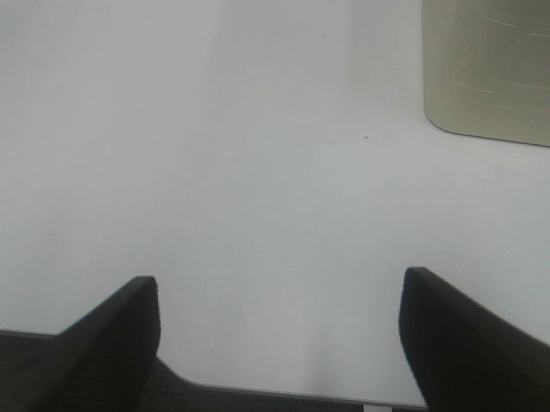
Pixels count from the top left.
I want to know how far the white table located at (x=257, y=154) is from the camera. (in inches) 17 inches
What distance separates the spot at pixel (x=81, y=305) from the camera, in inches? 13 inches
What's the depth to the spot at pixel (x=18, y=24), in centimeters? 52 centimeters
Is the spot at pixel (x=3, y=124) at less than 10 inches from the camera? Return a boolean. false
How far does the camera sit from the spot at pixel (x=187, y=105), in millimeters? 459 millimeters
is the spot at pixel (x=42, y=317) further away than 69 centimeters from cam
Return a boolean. false
